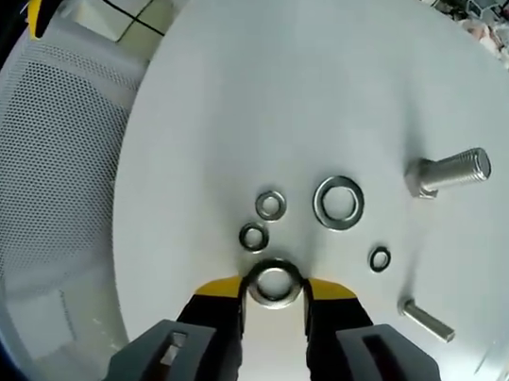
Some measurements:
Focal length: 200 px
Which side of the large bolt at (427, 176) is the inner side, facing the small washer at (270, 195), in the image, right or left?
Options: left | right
left
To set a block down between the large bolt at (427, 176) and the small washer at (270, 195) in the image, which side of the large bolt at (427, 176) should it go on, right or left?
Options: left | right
left
